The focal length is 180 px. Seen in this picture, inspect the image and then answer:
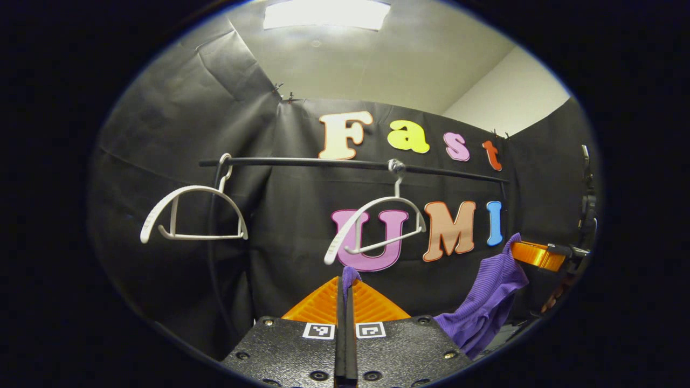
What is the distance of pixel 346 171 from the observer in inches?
28.16

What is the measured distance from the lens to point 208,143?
35.0cm

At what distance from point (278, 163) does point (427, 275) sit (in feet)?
2.345

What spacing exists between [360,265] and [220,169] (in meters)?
0.575

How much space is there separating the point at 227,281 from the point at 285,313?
260 millimetres

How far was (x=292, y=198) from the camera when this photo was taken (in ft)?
2.143

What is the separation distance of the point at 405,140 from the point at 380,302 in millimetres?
847

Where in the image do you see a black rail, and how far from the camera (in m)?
(350, 163), 0.329 m

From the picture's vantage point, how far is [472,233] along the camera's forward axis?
635mm

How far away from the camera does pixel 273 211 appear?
604 mm

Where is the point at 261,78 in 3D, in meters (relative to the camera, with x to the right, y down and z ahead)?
(-0.392, -0.623, 0.555)

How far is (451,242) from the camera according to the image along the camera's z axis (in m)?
0.621

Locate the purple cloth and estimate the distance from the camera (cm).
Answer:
[349,276], 13.1 cm

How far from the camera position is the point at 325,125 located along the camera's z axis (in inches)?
31.12

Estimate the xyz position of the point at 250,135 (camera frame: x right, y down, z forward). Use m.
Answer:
(-0.363, -0.265, 0.559)

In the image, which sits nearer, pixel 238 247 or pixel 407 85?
pixel 238 247

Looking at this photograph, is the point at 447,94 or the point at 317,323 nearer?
the point at 317,323

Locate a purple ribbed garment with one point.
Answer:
[485,307]

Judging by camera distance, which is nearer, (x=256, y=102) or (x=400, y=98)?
(x=256, y=102)

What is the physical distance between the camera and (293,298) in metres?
0.514
